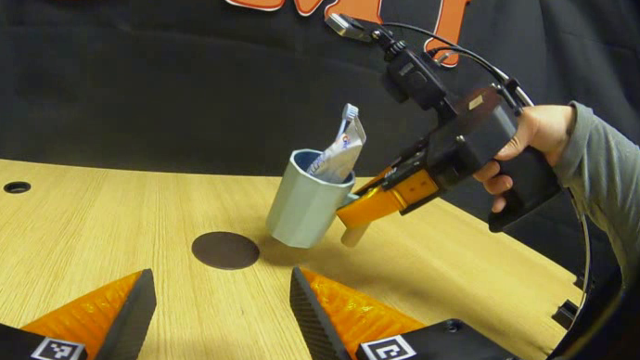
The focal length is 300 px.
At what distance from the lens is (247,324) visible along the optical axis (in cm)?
29.5

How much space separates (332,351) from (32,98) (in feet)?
2.02

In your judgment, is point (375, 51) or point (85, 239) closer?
point (85, 239)

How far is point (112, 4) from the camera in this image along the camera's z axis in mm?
322

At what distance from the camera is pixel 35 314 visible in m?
0.17

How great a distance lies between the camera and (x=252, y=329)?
29.0 cm

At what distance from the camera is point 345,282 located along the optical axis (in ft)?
1.36

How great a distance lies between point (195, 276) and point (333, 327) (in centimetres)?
29.0

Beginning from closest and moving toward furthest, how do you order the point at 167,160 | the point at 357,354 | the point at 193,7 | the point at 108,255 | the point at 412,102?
the point at 357,354
the point at 108,255
the point at 193,7
the point at 167,160
the point at 412,102

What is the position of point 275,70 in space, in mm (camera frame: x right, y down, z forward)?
(-80, -245, 551)

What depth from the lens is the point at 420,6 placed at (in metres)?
0.63

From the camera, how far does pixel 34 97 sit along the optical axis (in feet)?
1.09

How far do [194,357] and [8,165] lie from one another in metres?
0.56

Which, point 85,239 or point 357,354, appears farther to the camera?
point 85,239

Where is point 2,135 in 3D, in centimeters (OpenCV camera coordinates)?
(-60.6, -8.4, 32.2)

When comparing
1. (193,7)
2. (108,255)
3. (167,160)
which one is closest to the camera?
(108,255)

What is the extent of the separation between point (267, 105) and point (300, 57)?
0.13 m

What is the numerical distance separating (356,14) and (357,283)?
0.59 meters

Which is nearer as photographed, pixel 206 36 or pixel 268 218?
pixel 268 218

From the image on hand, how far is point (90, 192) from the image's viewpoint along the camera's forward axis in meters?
0.41

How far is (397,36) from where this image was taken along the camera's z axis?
0.65 meters

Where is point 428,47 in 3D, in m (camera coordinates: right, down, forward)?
(0.326, -0.382, 0.709)

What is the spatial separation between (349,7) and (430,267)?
0.60 meters
